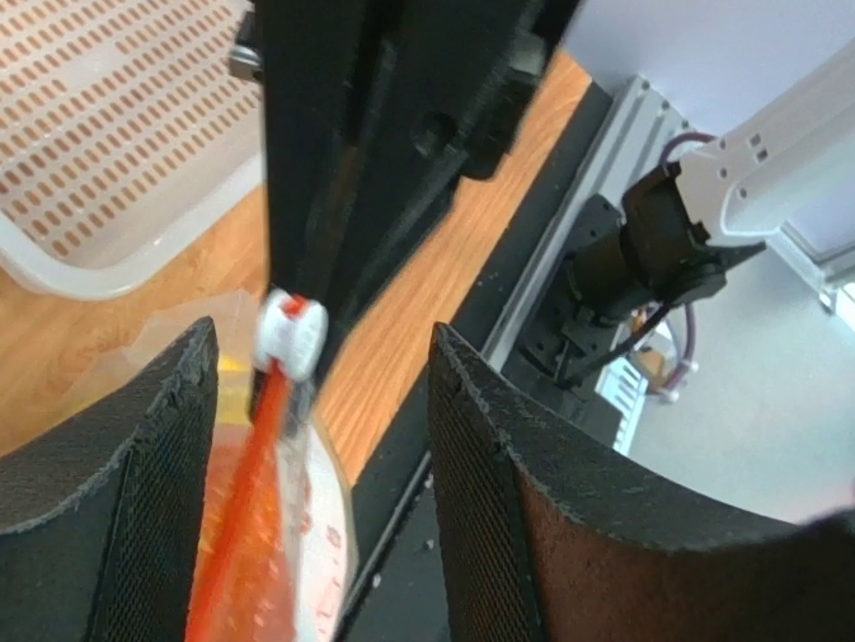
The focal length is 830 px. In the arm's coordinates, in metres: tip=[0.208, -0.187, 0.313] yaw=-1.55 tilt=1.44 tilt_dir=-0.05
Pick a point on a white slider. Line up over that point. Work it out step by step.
White slider: pixel (294, 321)
Spot straight below the gripper: (23, 583)
Offset right in the picture ≈ 0.004 m
Offset up in the picture ≈ 0.014 m
Picture right, in the arm's axes = (cos(yaw), sin(yaw)) = (cos(-1.55), sin(-1.55)) = (0.021, -1.000)
Picture up, in the arm's axes = (-sin(yaw), cos(yaw)) = (1.000, 0.021)
Move = offset right · picture right + offset up · picture up = 0.004 · (0.021, -1.000) + 0.014 · (1.000, 0.021) = (0.014, -0.004) m
Goal = tip + move = (0.208, -0.187) + (0.014, -0.004) = (0.222, -0.191) m
Length of the move = √(0.014² + (-0.004)²) = 0.015 m
Already lined up (within 0.02 m)? 0.015 < 0.02, so yes
